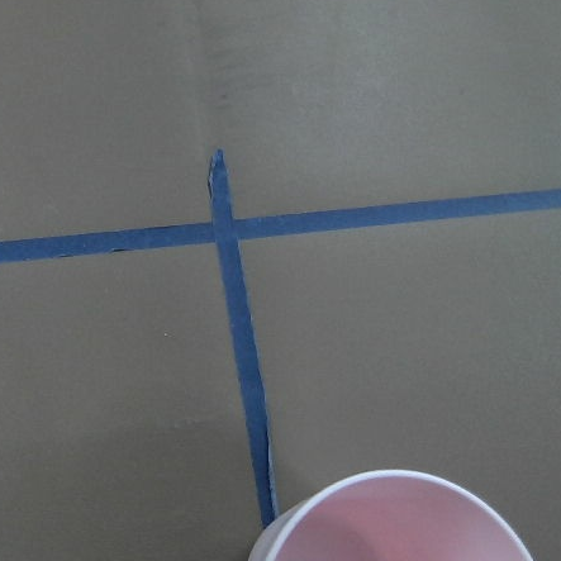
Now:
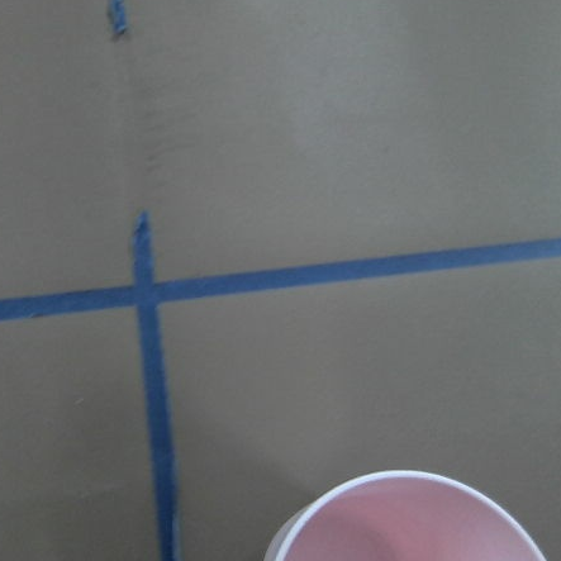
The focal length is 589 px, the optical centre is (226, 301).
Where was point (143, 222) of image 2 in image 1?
[219, 160]
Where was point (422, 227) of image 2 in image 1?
[496, 167]
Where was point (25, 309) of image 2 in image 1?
[107, 244]
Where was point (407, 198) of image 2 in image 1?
[480, 138]
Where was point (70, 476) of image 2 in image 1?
[160, 410]
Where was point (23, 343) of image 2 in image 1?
[106, 278]
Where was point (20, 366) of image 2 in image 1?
[104, 301]
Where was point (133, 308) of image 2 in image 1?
[214, 244]
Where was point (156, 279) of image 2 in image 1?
[235, 216]
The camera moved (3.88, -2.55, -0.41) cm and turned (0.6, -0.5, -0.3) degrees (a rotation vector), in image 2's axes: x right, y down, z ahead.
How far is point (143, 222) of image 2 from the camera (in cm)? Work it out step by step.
Same point in image 1: (219, 160)
Lens distortion: small
Without the rotation = (219, 160) rotated by (-0.6, 0.5, 0.3) degrees = (225, 166)
Shift in x = 225 - 143 = 82 px
Pixels from centre = 225 - 226 = -1 px
Depth = (focal length · move right - pixels from centre · move ahead) / shift = (589 · 3.88 - (-1) · (-0.41)) / 82 = (2285.32 - 0.41) / 82 = 2284.91 / 82 = 27.9 cm
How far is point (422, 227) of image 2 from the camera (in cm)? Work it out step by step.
Same point in image 1: (496, 167)
Lens distortion: small
Without the rotation = (496, 167) rotated by (-0.6, 0.5, 0.3) degrees = (502, 174)
Shift in x = 502 - 422 = 80 px
Pixels from centre = 502 - 226 = 276 px
Depth = (focal length · move right - pixels from centre · move ahead) / shift = (589 · 3.88 - 276 · (-0.41)) / 80 = (2285.32 - (-113.16)) / 80 = 2398.48 / 80 = 30.0 cm
